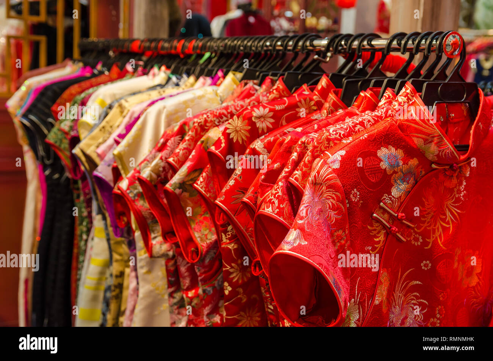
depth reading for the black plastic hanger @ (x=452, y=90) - 1.5 m
